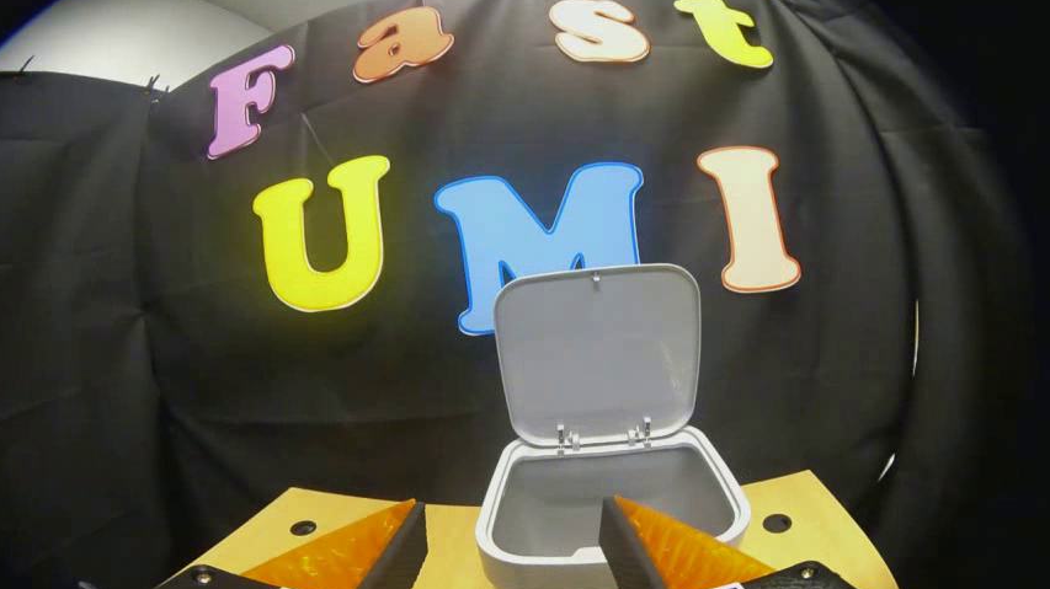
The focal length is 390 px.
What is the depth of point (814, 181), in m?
0.522
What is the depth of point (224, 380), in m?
0.619
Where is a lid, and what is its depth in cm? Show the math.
Location: (598, 326)
Endpoints: (500, 364), (700, 345)
Size in the image = sqrt((700 - 500)^2 + (364 - 345)^2) = 201 px
Actual size: about 19.0 cm
Distance = focal length * actual size / size in the image = 390 * 19.0 / 201 = 36.9 cm
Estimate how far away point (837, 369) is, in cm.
57.9
